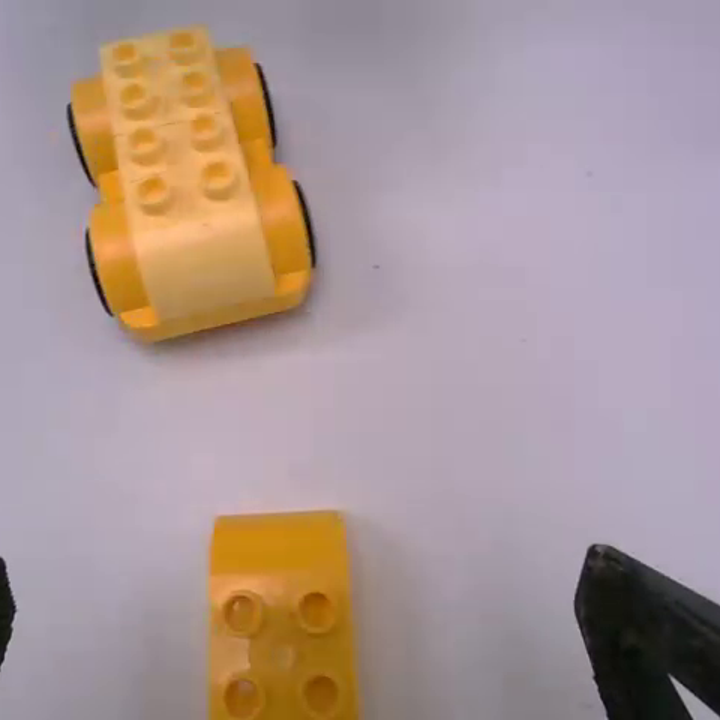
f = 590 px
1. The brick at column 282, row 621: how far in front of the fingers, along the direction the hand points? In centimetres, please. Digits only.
1.6
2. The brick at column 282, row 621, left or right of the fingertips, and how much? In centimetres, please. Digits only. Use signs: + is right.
-0.2
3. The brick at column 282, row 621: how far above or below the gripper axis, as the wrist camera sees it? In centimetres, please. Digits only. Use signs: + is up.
-2.7
